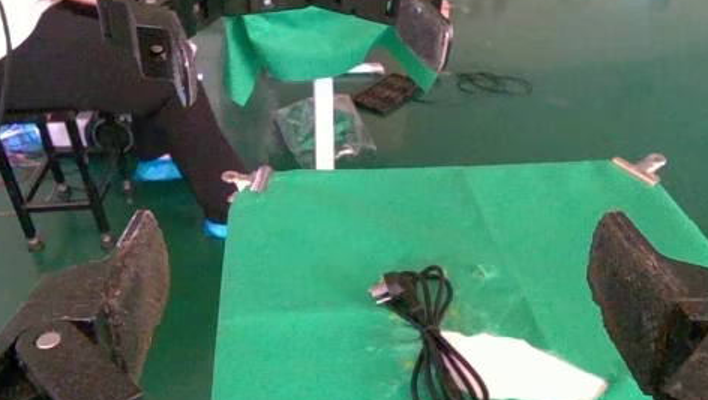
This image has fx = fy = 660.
Quick one: depth of the surface at column 558, row 385? Roughly is fine. approx. 62 cm
For the log: distance between the surface at column 261, row 381 and the surface at column 558, row 385? Roughly is fine. approx. 28 cm
Along the optical axis, what's the offset from the surface at column 261, row 381 to the surface at column 579, row 246? Roughly is fine. approx. 15 cm
If I'm looking through this camera, how far away is the surface at column 27, row 231? Roughly is fine. approx. 172 cm
